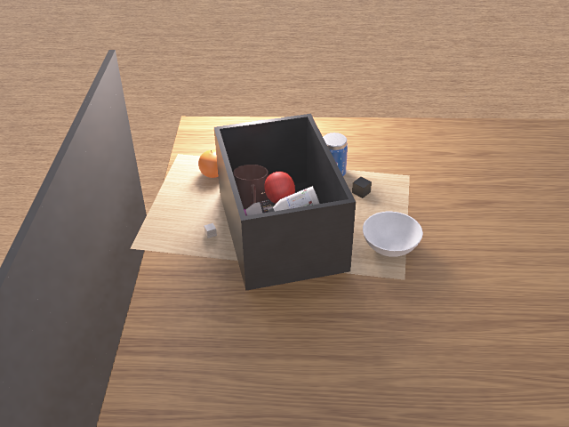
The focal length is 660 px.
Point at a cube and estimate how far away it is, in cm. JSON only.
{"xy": [361, 187], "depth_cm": 181.3}
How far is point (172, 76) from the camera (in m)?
4.027
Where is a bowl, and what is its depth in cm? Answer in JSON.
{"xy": [392, 233], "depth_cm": 171.1}
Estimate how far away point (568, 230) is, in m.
1.724
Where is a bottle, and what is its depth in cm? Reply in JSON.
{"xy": [297, 200], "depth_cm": 151.7}
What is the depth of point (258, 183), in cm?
172.3
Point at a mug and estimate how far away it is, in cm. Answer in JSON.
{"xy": [251, 187], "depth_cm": 172.2}
